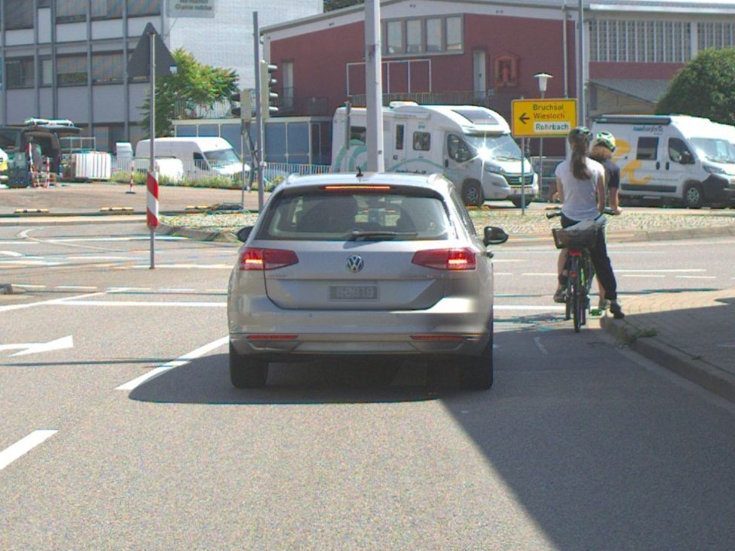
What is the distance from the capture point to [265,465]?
43.3 ft

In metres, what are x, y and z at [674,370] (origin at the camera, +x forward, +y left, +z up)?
(19.25, -2.28, -0.70)

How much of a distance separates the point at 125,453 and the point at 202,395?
365cm

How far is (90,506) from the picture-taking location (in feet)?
38.1

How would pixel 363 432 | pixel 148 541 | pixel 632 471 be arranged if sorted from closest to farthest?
pixel 148 541, pixel 632 471, pixel 363 432

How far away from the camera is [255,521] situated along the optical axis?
11166 mm

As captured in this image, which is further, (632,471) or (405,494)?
(632,471)

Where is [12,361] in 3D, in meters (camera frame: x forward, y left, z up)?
(19.87, 2.74, -0.66)

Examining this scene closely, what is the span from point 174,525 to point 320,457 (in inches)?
106

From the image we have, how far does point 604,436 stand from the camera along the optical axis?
14.7 metres

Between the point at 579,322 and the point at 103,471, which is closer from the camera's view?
the point at 103,471

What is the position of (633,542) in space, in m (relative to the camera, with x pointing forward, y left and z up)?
(10.64, -1.09, -1.09)

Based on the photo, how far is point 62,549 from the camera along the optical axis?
10.3 metres

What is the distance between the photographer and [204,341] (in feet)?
73.1

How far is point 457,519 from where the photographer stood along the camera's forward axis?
11.3 m

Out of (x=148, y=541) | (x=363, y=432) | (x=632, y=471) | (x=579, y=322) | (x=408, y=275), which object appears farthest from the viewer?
(x=579, y=322)

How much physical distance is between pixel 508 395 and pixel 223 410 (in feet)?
7.20

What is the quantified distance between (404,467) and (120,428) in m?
2.49

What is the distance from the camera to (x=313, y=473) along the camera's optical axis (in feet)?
42.7

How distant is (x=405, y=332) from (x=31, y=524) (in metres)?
6.04

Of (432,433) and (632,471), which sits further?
(432,433)

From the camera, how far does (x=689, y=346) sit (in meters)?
20.3

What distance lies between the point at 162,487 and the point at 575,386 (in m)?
6.09
